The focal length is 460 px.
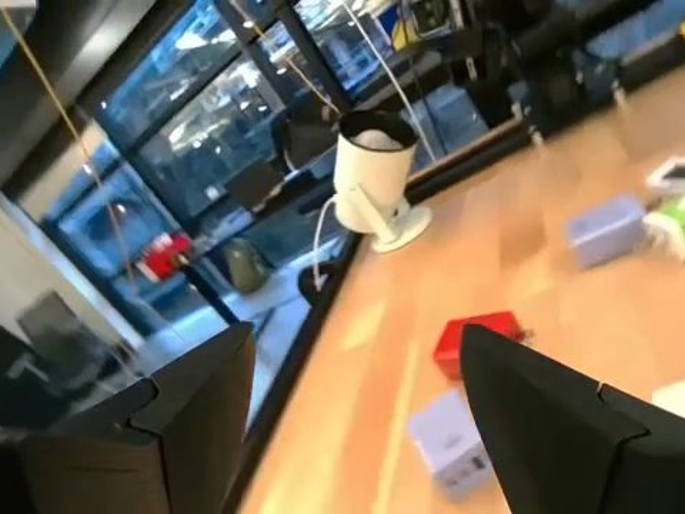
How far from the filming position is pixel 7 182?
12.628ft

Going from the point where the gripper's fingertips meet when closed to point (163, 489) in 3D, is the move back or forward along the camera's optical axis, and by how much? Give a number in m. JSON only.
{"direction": "back", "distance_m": 0.052}

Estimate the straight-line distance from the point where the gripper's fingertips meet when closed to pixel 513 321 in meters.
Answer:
0.284

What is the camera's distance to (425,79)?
3.731 ft

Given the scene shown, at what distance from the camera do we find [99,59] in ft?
10.548

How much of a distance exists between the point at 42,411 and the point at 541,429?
14.477 feet

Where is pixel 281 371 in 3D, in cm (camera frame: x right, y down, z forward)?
(-7.2, 13.5, 53.7)

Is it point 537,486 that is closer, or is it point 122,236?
point 537,486

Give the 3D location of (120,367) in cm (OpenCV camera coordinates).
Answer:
(-203.3, 101.2, 407.8)

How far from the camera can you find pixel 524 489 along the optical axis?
81 mm

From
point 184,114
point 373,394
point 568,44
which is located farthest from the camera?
point 184,114

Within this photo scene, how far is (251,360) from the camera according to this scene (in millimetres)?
99

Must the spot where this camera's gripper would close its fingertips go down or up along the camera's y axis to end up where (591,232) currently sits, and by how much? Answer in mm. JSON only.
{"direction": "up", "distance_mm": 40}

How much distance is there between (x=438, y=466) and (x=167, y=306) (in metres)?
4.239

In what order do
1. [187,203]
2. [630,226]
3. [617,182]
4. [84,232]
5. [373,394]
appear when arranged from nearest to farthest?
[630,226] < [373,394] < [617,182] < [187,203] < [84,232]

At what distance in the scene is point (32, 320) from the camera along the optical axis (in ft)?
12.114

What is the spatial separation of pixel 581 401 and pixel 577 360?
28.2cm

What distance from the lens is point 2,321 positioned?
3.578 meters

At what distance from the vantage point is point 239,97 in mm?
3225

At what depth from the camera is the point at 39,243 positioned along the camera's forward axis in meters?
4.000

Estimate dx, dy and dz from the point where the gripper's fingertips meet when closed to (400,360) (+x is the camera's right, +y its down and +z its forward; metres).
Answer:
(0.051, 0.078, 0.332)

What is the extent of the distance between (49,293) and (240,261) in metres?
1.738

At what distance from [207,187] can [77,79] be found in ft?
4.000

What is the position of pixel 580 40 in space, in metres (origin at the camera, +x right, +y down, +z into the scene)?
(0.313, -0.286, 0.629)

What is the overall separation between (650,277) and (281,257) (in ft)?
11.138

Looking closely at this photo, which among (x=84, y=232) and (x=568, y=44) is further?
(x=84, y=232)

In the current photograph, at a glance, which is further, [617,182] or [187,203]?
[187,203]
